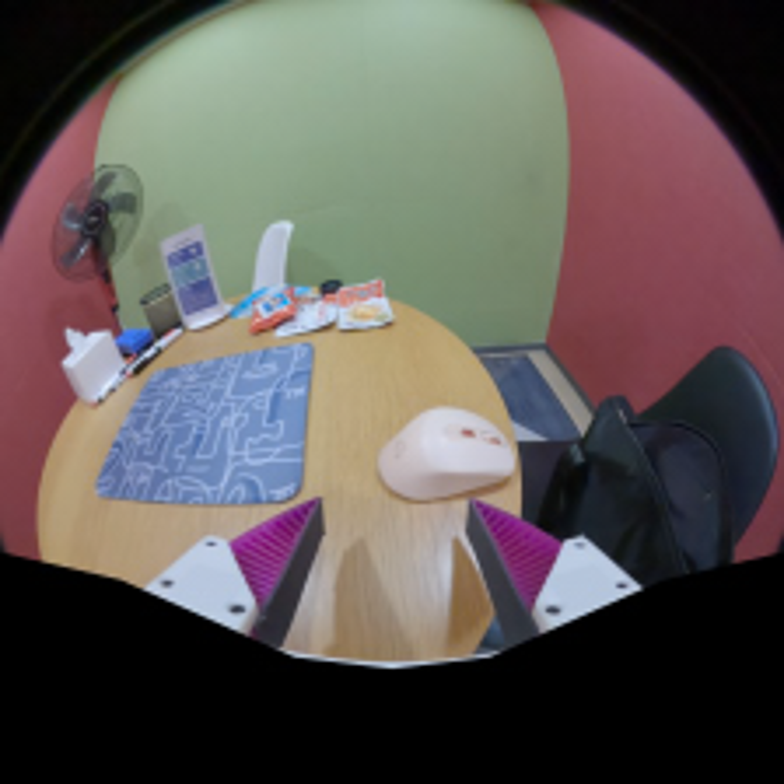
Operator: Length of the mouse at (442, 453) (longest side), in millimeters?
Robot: Approx. 106 millimeters
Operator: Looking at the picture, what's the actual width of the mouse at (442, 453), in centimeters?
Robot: Approx. 6.7 centimeters
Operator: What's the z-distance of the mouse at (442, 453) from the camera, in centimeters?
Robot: Approx. 22.5 centimeters
